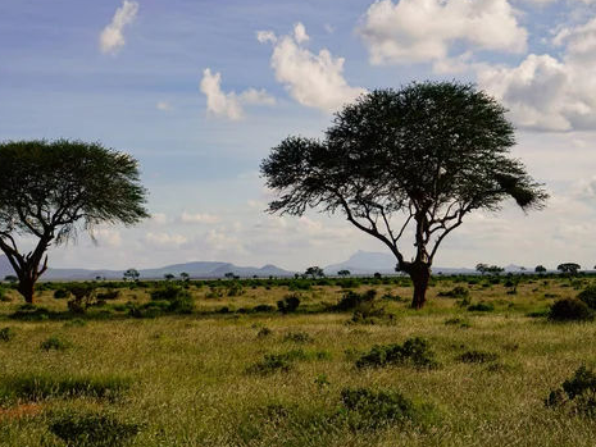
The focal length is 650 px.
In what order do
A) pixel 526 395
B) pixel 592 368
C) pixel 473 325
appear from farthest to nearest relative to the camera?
pixel 473 325
pixel 592 368
pixel 526 395

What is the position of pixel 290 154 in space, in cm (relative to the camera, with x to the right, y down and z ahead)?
(-44, -388, 3639)

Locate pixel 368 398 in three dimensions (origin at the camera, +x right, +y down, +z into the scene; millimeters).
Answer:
(929, 2320, 8637)

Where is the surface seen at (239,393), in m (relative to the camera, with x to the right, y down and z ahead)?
(-0.87, 2.50, 9.52)

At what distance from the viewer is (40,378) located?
10843mm

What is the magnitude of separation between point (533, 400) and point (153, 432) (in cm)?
524

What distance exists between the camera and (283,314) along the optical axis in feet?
98.8

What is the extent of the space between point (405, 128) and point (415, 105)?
1366 mm

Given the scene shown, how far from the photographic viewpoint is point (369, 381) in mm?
10925

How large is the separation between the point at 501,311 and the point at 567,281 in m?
53.5

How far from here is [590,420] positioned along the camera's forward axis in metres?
7.78

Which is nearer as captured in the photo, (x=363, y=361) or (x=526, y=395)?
(x=526, y=395)

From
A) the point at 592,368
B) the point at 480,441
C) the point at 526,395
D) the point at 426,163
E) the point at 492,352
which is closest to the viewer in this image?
the point at 480,441

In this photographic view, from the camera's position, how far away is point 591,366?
41.7 ft

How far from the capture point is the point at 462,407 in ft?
29.4

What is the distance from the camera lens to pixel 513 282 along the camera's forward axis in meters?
71.6

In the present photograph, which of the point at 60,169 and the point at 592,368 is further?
the point at 60,169

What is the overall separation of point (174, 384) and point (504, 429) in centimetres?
543

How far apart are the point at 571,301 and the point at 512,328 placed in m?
4.88

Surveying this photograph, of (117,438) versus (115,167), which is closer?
(117,438)

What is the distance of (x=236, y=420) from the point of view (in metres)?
8.03

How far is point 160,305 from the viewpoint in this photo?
118 feet

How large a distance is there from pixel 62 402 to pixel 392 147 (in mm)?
25621
